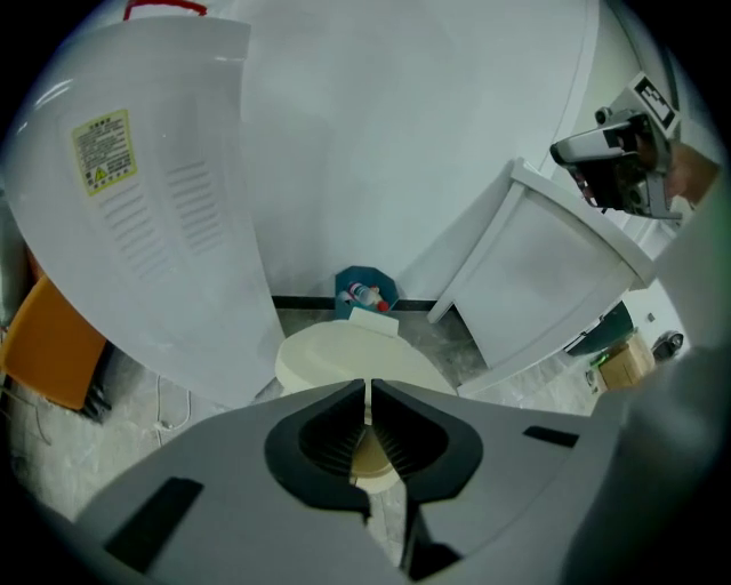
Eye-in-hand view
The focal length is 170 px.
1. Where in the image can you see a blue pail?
(x=367, y=290)
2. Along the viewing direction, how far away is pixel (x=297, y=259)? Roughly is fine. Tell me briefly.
Maybe 59 cm.
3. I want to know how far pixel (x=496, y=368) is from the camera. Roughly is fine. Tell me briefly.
Pixel (x=496, y=368) sits about 51 cm away.
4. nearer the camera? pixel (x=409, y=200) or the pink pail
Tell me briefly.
I can't answer that: there isn't a pink pail in the photo.
